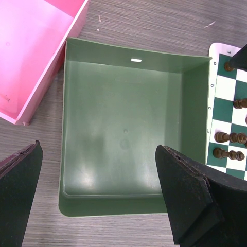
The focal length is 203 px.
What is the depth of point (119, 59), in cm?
26.8
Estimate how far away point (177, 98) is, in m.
0.311
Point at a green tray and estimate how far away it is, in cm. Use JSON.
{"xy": [122, 128], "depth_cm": 29.2}
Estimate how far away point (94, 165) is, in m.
0.283
